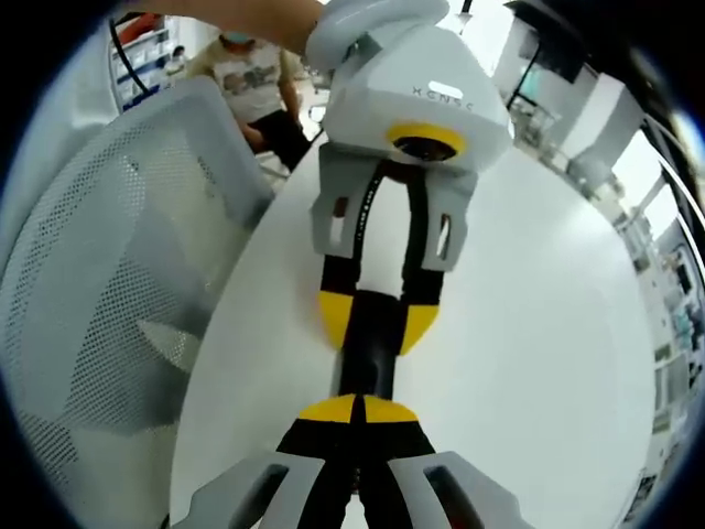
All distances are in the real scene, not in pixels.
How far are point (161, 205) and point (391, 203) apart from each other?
0.747ft

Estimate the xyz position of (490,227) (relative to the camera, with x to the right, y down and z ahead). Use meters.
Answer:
(0.173, -0.068, 0.257)

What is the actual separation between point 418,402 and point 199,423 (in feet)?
0.549

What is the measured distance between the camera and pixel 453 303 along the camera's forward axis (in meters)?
0.197

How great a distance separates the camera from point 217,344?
15.3 cm

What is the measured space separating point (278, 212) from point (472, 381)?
0.788 ft

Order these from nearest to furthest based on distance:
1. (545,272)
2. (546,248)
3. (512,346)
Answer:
(512,346)
(545,272)
(546,248)

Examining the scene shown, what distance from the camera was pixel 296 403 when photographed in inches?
5.63

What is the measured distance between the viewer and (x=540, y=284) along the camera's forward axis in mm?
228

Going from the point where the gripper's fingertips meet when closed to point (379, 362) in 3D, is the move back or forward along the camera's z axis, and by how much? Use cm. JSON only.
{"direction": "forward", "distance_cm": 2.5}

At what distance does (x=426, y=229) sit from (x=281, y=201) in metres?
0.166

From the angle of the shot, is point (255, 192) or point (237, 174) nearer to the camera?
point (237, 174)

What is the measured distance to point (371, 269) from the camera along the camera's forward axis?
202 mm

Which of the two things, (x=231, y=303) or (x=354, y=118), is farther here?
(x=231, y=303)

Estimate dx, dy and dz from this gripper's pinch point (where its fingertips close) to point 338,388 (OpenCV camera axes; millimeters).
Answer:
(-23, 20, 24)

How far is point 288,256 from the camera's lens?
19.7 cm

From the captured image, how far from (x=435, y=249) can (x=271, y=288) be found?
128 millimetres

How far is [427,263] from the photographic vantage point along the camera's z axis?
0.431ft

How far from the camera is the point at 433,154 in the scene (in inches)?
2.78

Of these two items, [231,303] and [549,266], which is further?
[549,266]

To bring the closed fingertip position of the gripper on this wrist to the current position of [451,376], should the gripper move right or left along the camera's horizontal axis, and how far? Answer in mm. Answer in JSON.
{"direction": "right", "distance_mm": 66}

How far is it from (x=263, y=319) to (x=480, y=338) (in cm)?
18.6

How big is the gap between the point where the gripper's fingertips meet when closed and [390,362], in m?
0.031

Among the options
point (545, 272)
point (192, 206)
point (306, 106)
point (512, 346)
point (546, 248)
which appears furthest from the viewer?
point (306, 106)

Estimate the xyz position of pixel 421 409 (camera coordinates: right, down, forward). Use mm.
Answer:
(49, 97, 152)

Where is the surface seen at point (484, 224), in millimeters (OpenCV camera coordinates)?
(162, -72, 257)

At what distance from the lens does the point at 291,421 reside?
0.137 m
